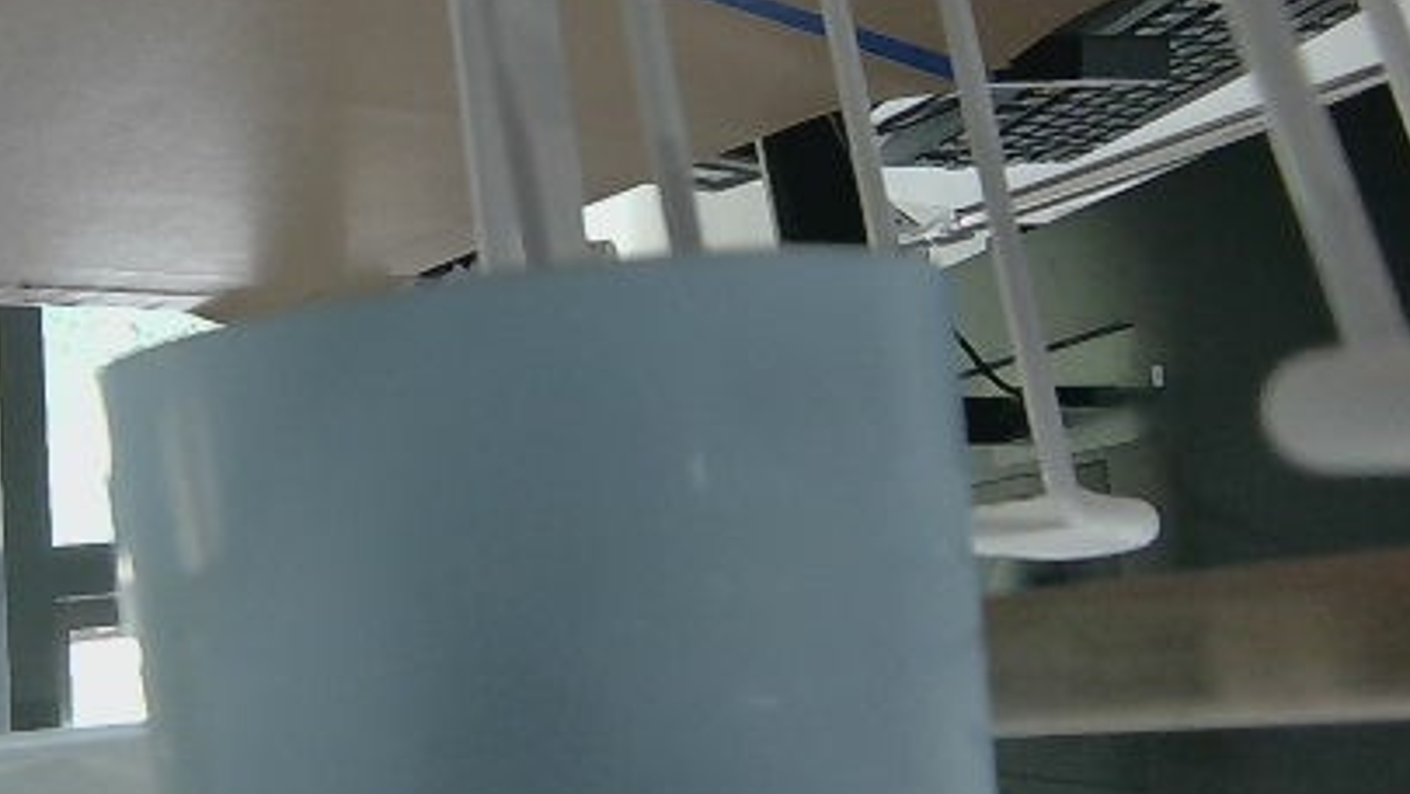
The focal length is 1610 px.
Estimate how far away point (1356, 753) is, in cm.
49.8
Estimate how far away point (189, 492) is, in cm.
10.1
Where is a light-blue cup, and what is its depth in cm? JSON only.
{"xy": [558, 597], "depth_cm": 9.1}
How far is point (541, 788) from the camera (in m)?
0.091
